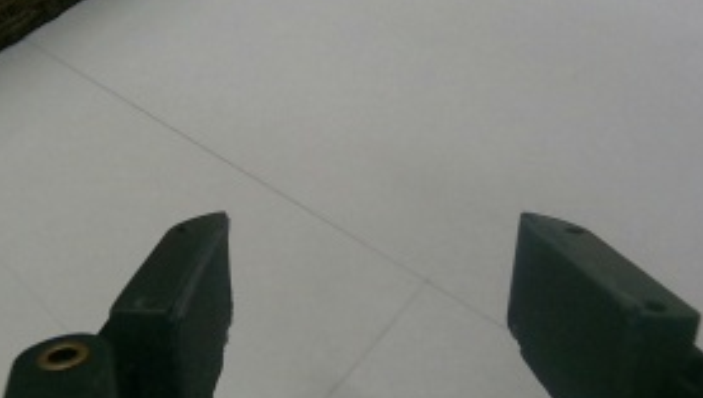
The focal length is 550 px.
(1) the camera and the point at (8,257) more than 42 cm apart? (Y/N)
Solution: N
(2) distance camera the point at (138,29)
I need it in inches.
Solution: 12.4 in
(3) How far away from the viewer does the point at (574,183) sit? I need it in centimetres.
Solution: 21.1 cm
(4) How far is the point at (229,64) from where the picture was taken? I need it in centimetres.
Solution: 28.2 cm
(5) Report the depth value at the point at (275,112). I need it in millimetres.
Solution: 254 mm
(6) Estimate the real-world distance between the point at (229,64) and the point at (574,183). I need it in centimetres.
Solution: 17.4 cm
